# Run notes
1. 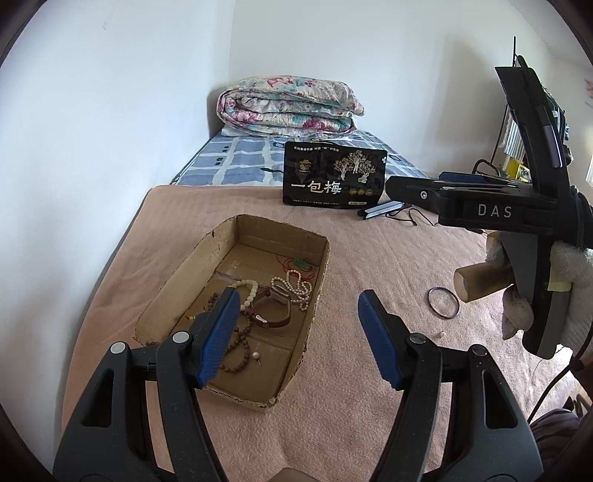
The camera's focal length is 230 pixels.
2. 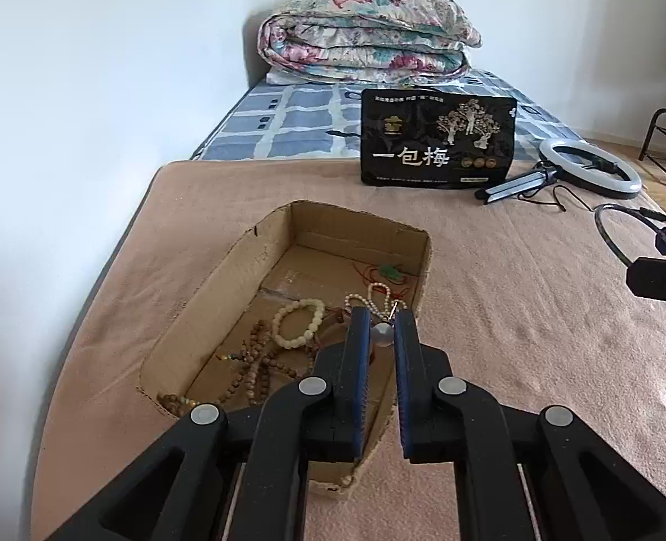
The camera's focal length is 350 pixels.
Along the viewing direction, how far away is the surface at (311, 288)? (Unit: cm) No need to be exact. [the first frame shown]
33 cm

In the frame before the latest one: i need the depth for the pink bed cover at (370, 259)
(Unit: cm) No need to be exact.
41 cm

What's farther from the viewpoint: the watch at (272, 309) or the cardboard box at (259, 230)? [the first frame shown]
the cardboard box

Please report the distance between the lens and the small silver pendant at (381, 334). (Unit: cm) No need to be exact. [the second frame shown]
13 cm

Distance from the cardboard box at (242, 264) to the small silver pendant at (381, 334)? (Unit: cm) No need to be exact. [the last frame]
24 cm

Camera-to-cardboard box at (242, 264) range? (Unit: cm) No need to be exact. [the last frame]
34 cm

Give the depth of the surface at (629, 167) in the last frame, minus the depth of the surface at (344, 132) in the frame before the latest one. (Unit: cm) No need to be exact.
-59 cm

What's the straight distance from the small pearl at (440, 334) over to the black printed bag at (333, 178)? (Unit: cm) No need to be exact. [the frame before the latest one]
39 cm

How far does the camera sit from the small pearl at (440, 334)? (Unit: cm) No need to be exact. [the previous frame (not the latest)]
28 cm

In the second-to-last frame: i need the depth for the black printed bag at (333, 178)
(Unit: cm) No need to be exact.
50 cm

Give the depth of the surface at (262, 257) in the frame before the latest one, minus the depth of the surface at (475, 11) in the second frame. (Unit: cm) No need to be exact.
-78 cm

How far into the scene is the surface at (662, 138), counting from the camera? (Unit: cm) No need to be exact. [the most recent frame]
138 cm

